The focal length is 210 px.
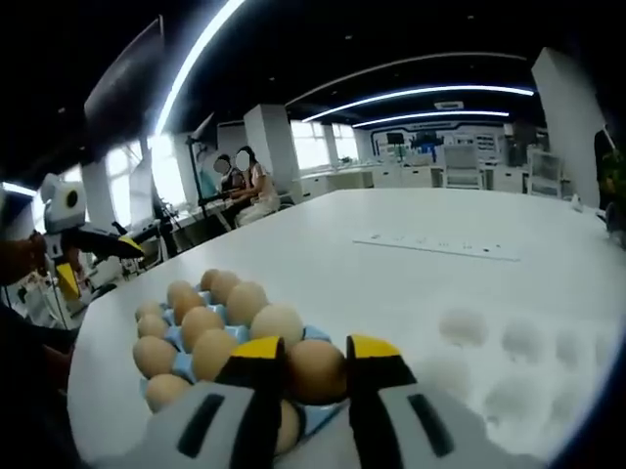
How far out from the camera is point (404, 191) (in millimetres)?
754

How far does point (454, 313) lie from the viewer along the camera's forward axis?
0.515ft

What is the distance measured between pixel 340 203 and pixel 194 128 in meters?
4.630

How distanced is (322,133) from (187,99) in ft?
13.487

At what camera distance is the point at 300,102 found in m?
4.055

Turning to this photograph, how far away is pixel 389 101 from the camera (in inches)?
177.70

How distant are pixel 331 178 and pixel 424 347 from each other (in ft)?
10.215

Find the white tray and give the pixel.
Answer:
(528, 362)

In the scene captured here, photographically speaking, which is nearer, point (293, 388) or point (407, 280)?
point (293, 388)

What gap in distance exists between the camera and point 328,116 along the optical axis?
530.1 centimetres

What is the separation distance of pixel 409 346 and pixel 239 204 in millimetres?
2300

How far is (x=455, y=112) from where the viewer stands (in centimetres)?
408.8

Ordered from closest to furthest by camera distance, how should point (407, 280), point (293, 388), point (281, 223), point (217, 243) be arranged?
point (293, 388), point (407, 280), point (217, 243), point (281, 223)

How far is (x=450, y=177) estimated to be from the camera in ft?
5.982

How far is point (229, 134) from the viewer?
413.3 cm

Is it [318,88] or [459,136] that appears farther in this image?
[459,136]

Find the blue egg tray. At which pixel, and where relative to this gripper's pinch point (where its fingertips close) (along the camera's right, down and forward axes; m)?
(186, 367), offset (-0.104, 0.035, -0.023)

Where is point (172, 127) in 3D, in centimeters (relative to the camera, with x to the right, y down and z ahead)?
(-302.9, -242.3, 305.2)

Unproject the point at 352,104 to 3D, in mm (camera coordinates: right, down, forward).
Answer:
(920, -3443, 4233)
